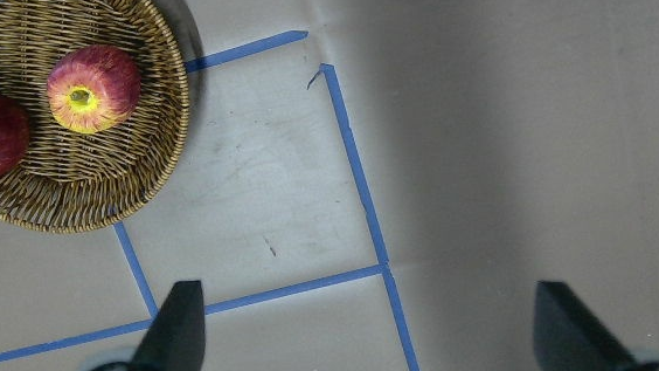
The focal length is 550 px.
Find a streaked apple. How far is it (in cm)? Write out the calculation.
Location: (95, 80)
Edge pixels: (50, 103), (138, 73)
Span in the image = sqrt((138 - 50)^2 + (103 - 73)^2) = 93 px
Physical span ≈ 6.9 cm
Depth = focal length * physical span / span in the image = 550 * 6.9 / 93 = 40.8 cm
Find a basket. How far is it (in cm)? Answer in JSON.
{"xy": [20, 1], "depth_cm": 46.3}
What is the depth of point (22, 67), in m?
0.477
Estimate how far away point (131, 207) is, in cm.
47.6
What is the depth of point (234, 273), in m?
0.533
